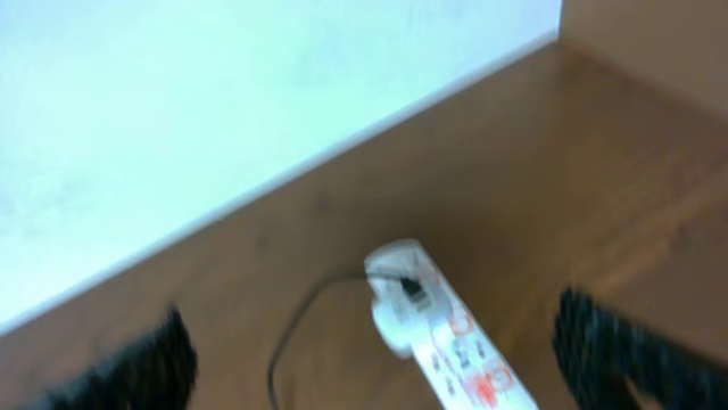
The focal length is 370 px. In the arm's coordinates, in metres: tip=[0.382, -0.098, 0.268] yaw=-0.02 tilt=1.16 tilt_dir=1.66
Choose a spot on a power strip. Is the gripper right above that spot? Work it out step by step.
Power strip: at (428, 326)
Spot straight below the gripper: below the image
Offset right in the image ≈ 0.001 m
Offset up in the image ≈ 0.097 m
Image right, in the arm's axes = (cos(yaw), sin(yaw)) = (cos(-0.02), sin(-0.02)) = (1.000, -0.020)
Image up, in the arm's axes = (-sin(yaw), cos(yaw)) = (0.020, 1.000)
Move = offset right × image right + offset up × image up = 0.001 × (1.000, -0.020) + 0.097 × (0.020, 1.000) = (0.003, 0.097) m
Target = tip + move = (0.382, -0.098) + (0.003, 0.097) = (0.385, -0.001) m
Distance to move = √(0.003² + 0.097²) = 0.097 m
Lined up (within 0.02 m)? 0.097 ≥ 0.02, so no
